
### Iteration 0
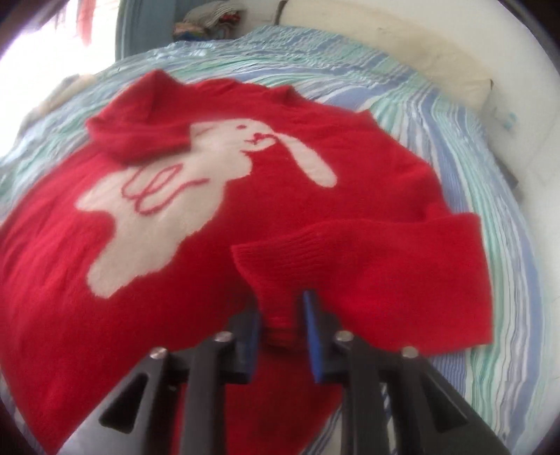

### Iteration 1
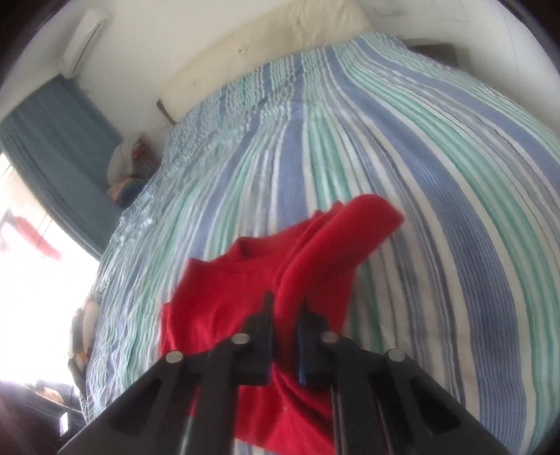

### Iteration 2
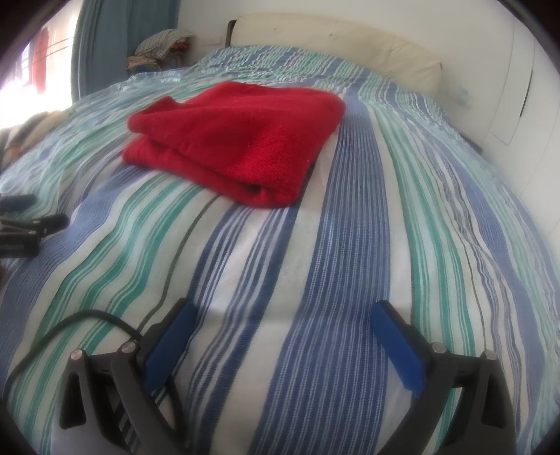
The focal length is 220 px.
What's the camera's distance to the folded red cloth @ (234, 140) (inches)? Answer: Maybe 5.7 inches.
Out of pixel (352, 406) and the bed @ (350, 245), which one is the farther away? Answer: That would be the bed @ (350, 245).
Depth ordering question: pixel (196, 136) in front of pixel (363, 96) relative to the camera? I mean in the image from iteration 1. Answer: no
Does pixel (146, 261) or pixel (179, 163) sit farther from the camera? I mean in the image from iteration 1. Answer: Pixel (179, 163).
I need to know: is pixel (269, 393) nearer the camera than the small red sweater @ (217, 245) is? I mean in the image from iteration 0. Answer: yes
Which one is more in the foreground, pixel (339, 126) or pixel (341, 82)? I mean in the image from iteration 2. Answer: Looks like pixel (339, 126).
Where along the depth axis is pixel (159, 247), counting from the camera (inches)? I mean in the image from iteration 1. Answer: The depth is 19.7 inches.
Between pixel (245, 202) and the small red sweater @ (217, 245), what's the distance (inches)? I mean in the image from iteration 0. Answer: About 1.5 inches apart.
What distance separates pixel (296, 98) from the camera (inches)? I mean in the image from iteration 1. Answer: 27.9 inches, roughly.
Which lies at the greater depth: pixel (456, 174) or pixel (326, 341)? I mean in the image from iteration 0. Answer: Pixel (456, 174) is the farther one.
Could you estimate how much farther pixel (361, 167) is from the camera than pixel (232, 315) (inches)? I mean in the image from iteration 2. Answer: The gap is 4.0 inches.
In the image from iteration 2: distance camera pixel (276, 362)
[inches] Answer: It's about 3.2 inches away.
